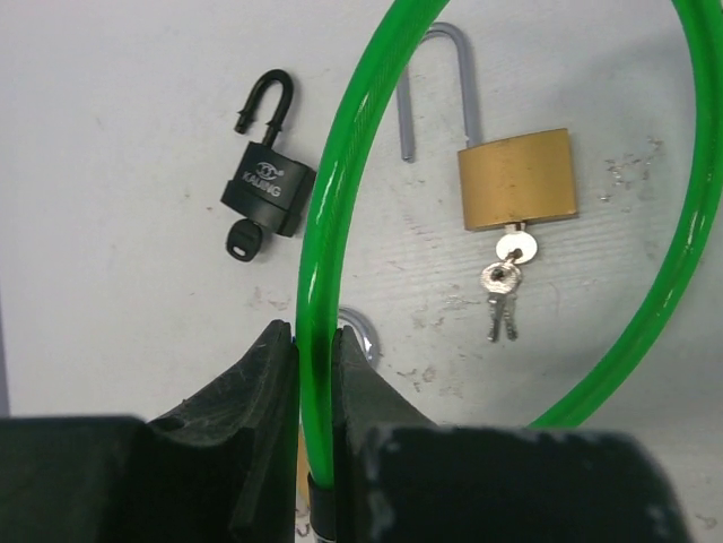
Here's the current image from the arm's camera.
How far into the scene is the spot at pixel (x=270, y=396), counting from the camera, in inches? It's roughly 3.4 in from the lens.
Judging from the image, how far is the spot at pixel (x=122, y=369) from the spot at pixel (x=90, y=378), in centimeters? Roughly 4.6 cm.
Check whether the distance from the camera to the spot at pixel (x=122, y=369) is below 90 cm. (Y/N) Y
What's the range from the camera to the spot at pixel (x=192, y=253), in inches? Looks like 15.0 in.
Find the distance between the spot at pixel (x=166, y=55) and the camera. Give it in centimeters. 39.8 cm, roughly.
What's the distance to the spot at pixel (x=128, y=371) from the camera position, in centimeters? Looks like 41.1 cm.
